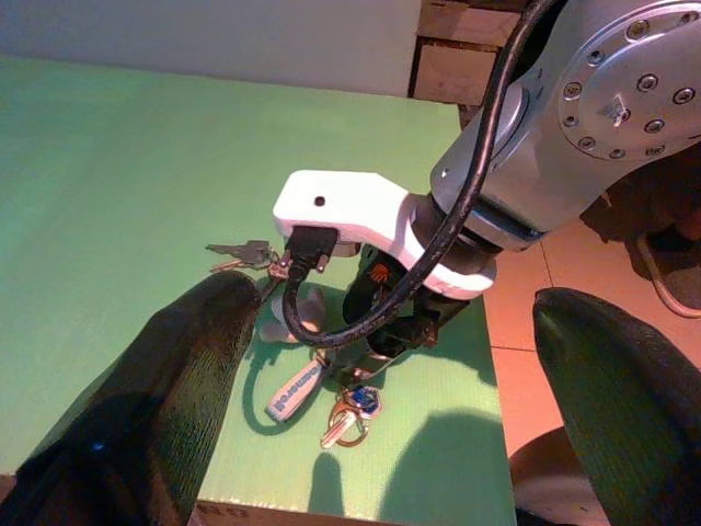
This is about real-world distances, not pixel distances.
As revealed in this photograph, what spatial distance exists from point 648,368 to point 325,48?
494 mm

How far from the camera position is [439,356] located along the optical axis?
0.992 ft

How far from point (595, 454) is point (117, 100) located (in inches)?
20.73

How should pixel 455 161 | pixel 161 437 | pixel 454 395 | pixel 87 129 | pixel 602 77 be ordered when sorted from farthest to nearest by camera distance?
pixel 87 129
pixel 454 395
pixel 455 161
pixel 602 77
pixel 161 437

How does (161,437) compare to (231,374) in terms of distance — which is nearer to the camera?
(161,437)

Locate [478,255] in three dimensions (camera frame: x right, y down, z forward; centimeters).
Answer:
(5.8, -0.4, 20.7)

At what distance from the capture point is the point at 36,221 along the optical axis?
1.117ft

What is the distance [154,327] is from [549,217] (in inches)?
6.35

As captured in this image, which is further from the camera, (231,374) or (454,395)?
(454,395)

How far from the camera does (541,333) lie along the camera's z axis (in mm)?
98

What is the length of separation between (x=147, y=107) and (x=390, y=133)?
10.06 inches

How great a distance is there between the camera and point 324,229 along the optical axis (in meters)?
0.202

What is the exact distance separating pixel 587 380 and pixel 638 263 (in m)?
1.216

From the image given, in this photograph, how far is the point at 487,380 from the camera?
0.295 meters

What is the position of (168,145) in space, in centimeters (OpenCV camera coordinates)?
(-17.6, -11.4, 41.9)

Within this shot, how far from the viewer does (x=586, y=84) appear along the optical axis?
0.138m

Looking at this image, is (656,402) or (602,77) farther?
(602,77)

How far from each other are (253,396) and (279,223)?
116mm

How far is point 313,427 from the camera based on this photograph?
0.849 ft

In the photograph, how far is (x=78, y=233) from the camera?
13.21 inches

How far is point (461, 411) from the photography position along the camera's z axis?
27.9 cm

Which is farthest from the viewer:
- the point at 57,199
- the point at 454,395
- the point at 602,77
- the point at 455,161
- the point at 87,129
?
the point at 87,129

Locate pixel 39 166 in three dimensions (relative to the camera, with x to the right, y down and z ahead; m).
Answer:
(-0.273, -0.087, 0.384)
